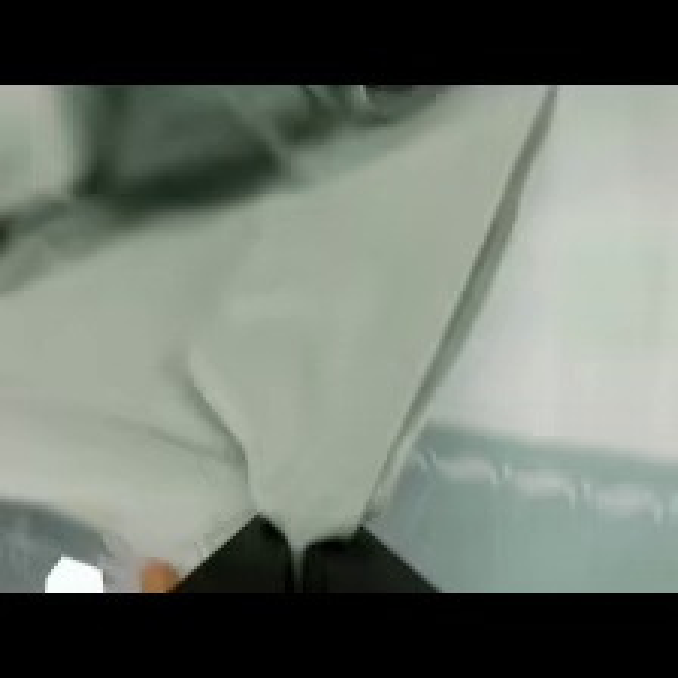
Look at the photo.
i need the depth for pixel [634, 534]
31 cm
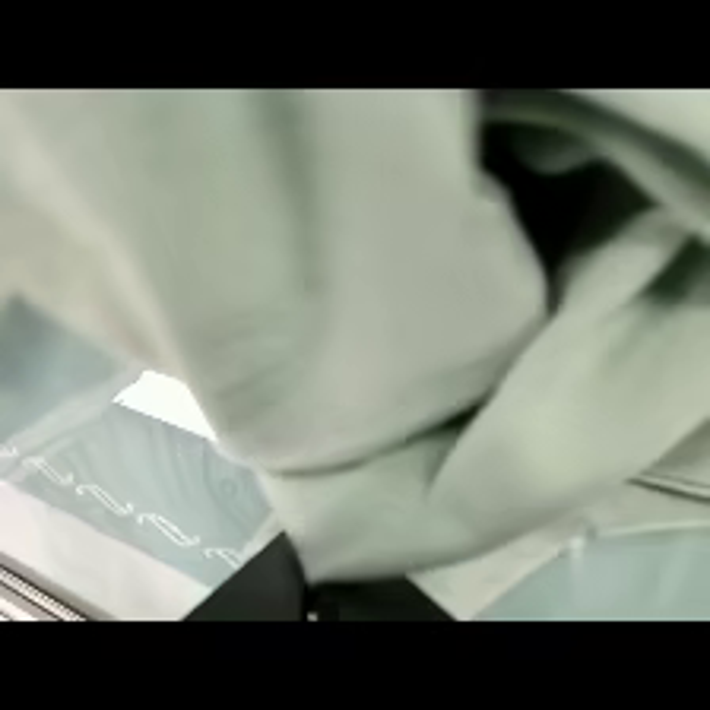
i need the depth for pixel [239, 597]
14 cm
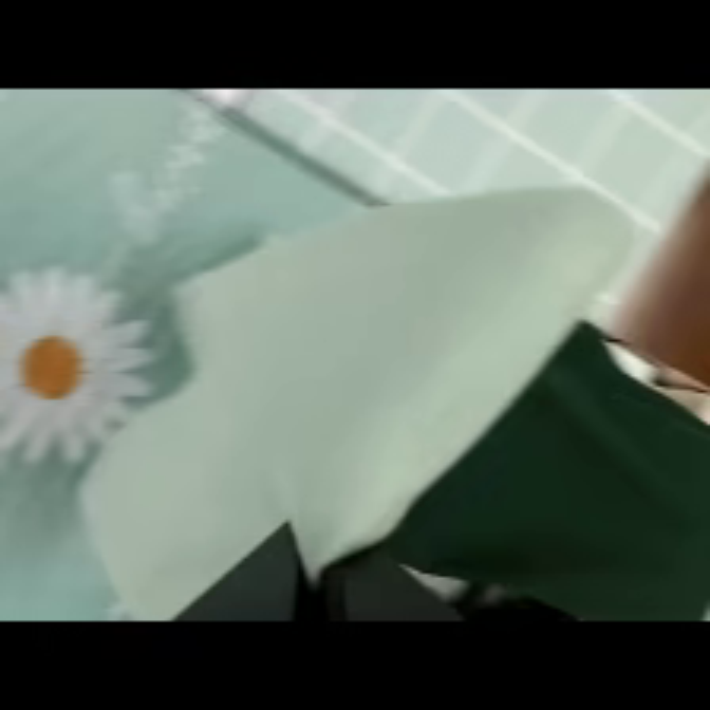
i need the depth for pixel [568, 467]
48 cm
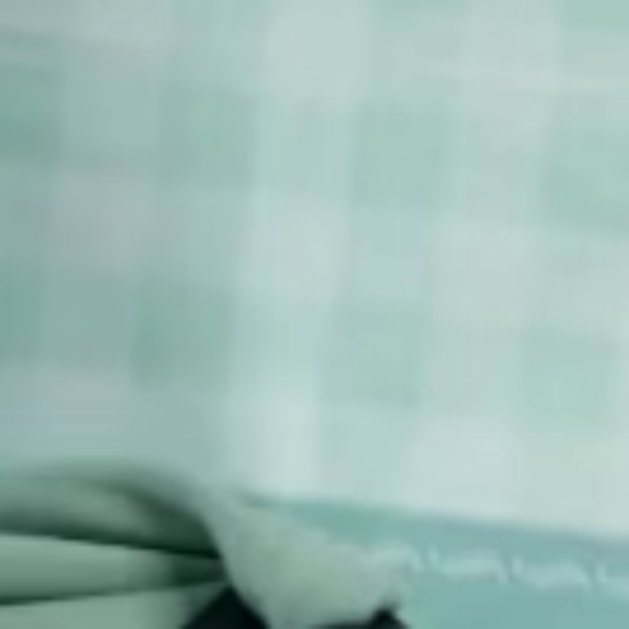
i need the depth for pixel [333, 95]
45 cm
